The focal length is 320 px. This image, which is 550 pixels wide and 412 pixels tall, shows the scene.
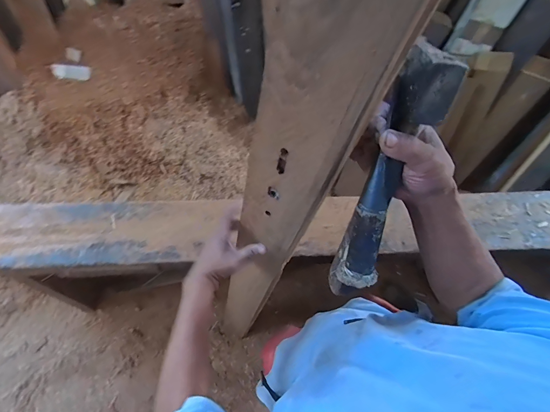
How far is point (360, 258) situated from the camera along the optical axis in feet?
1.224

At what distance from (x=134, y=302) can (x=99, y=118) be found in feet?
2.538

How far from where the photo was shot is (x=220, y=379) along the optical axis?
134.1 centimetres

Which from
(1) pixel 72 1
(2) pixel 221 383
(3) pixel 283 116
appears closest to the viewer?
(3) pixel 283 116

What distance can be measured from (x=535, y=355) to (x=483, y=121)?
1.248 meters

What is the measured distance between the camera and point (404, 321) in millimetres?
446

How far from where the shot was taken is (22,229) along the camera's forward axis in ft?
2.829

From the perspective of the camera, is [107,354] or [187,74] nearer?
[187,74]

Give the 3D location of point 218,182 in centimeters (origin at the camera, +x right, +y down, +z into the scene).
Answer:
(-21.4, -9.2, 121.6)

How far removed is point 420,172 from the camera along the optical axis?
0.338 meters

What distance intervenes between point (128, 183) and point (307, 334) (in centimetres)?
88.4

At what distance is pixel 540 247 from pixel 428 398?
924mm

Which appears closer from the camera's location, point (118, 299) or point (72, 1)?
point (72, 1)

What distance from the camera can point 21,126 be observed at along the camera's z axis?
1.148m

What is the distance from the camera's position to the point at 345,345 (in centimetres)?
41.8

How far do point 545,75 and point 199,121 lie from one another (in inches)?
50.88

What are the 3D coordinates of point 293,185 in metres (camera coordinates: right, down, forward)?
(0.025, -0.028, 0.432)

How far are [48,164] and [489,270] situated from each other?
134.5 centimetres

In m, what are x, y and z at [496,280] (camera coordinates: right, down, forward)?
(0.291, 0.097, 0.418)

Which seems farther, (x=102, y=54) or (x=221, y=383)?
(x=221, y=383)

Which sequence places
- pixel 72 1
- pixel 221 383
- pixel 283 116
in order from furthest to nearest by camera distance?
pixel 221 383
pixel 72 1
pixel 283 116

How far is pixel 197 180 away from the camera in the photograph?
1.231 metres

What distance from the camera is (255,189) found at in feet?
1.584
